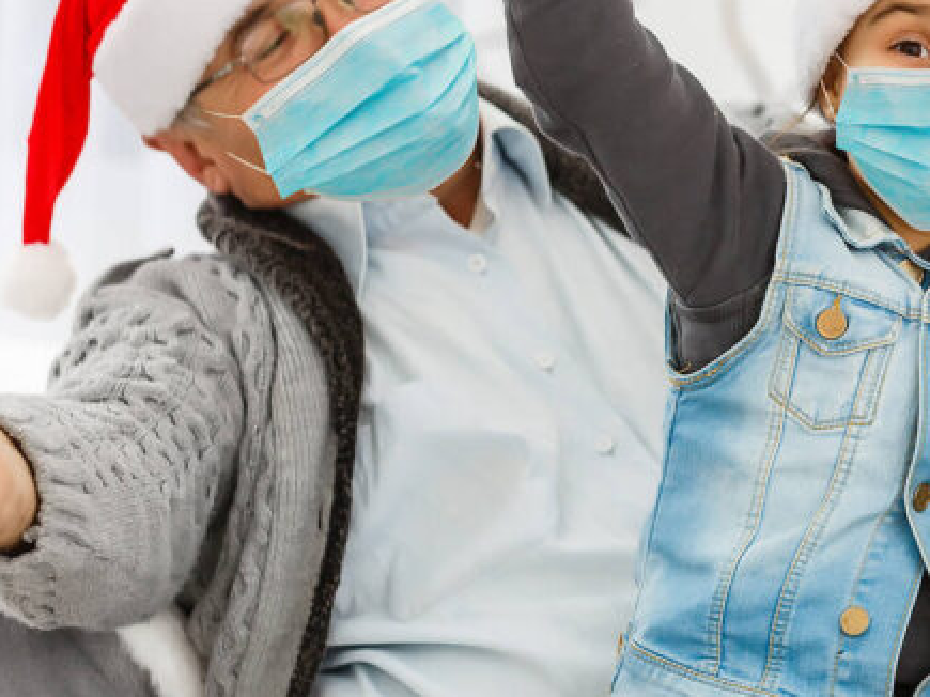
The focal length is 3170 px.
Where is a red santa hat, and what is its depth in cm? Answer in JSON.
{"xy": [165, 5], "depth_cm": 229.8}
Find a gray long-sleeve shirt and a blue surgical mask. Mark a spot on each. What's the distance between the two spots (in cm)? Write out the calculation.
Gray long-sleeve shirt: at (745, 180), depth ≈ 210.2 cm
Blue surgical mask: at (373, 105), depth ≈ 223.8 cm
Gap in the image plane ≈ 27.5 cm
Depth gap = 223.8 - 210.2 = 13.6 cm
Distance = √(gap in the image plane² + depth gap²) = √(27.5² + 13.6²) = 30.7 cm
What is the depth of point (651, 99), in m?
2.009
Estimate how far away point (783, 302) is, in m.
2.116
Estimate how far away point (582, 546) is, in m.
2.314
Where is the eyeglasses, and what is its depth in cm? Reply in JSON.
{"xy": [306, 13], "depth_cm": 230.1}
